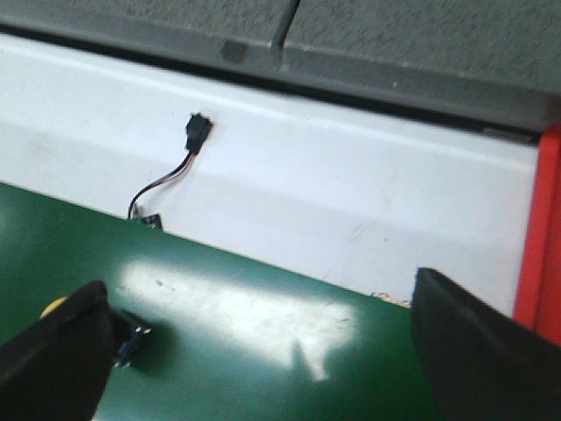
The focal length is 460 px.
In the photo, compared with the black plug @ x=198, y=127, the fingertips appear lower.
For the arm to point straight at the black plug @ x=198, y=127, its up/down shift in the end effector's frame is 0.036 metres down.
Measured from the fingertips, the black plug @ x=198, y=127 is 0.346 metres away.
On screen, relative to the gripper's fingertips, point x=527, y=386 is lower.
